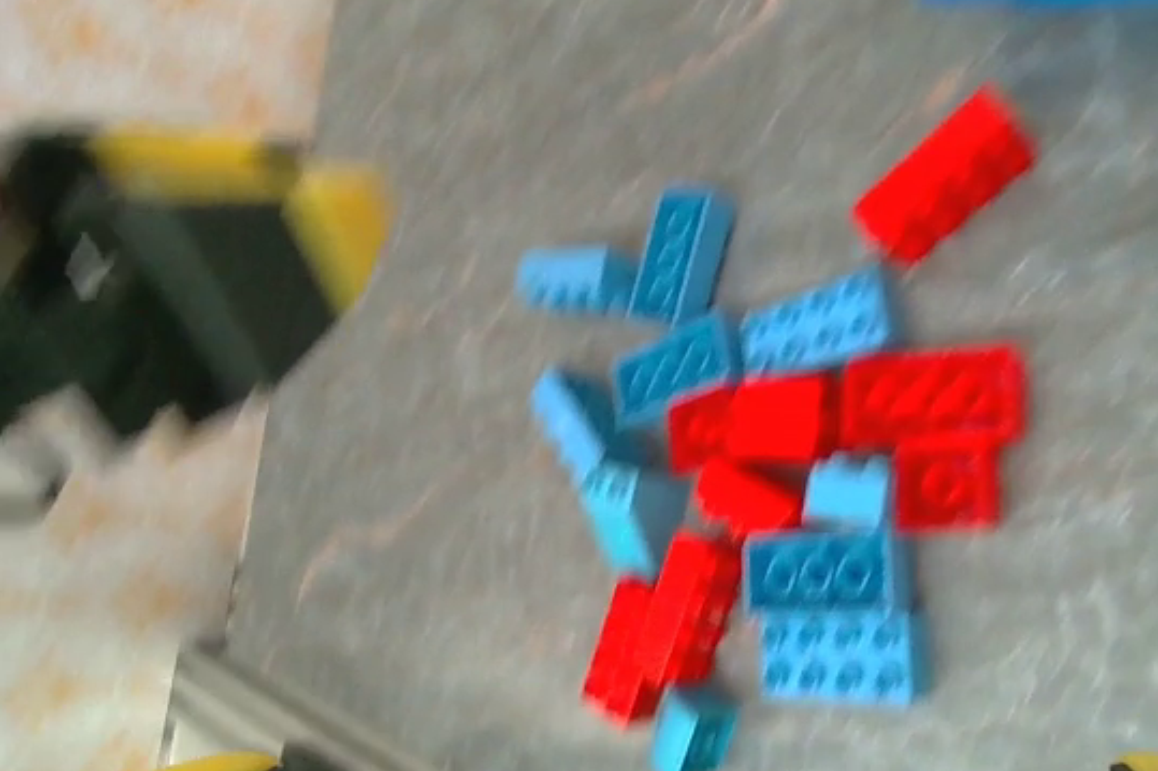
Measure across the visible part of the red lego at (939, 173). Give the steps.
Actual size ≈ 3.3 cm
Edges: (918, 149), (973, 212)
Size in pixels = sqrt((973 - 918)^2 + (212 - 149)^2) = 84 px
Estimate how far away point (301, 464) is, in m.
0.629
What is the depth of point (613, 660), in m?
0.389
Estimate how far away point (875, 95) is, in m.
0.360
